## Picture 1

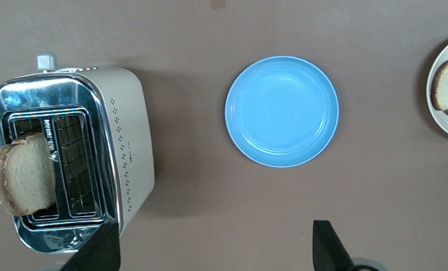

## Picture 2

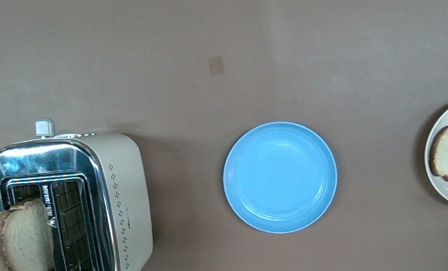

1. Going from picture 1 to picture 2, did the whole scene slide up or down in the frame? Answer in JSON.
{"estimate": "down"}
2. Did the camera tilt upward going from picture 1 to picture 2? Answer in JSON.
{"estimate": "yes"}
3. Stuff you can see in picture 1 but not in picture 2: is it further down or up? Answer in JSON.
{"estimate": "down"}
